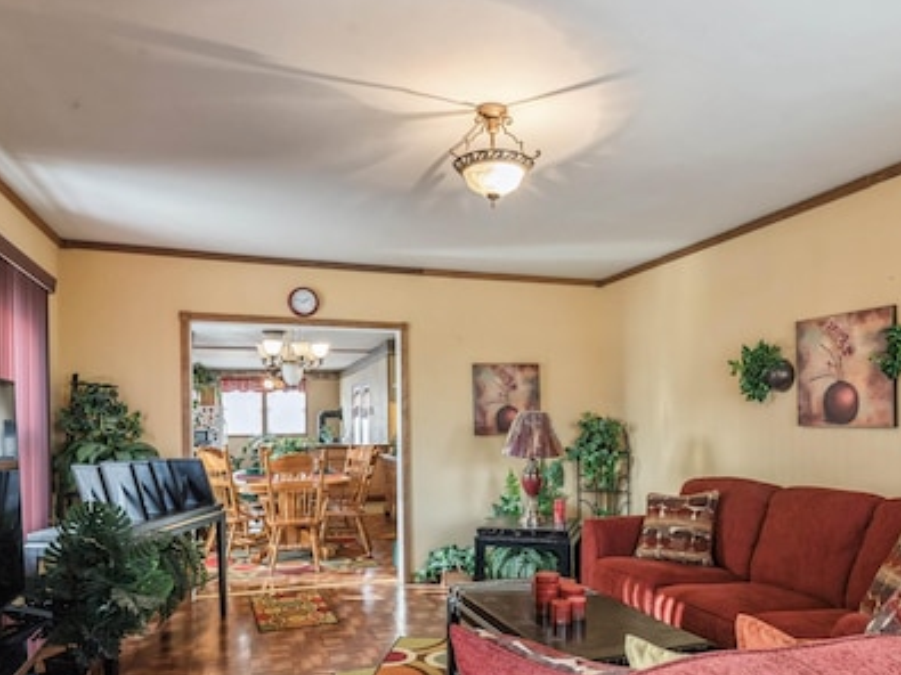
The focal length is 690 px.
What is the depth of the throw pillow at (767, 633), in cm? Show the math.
Edges: (735, 639), (799, 639)
True size ≈ 13.5 cm
Size in pixels = 799 − 735 = 64 px
Distance = focal length × true size ÷ size in pixels = 690 × 13.5 ÷ 64 = 145.5 cm
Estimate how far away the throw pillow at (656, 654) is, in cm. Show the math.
Edges: (626, 635), (687, 656)
True size ≈ 11.2 cm
Size in pixels = √((687 − 626)² + (656 − 635)²) = 65 px
Distance = focal length × true size ÷ size in pixels = 690 × 11.2 ÷ 65 = 118.9 cm
